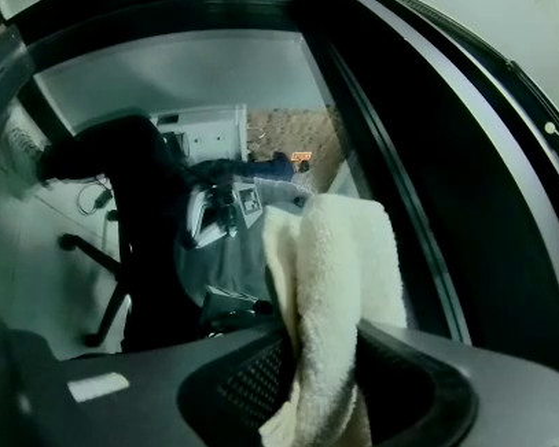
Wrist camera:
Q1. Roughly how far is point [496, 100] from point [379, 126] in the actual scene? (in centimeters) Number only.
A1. 13.0

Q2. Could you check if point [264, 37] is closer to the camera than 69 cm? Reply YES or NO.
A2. YES

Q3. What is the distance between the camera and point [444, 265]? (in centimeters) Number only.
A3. 13.5

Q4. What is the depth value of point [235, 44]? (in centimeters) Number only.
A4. 46.9

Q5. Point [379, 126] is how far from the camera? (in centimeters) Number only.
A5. 19.4

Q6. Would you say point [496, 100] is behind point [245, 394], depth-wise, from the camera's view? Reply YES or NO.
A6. YES

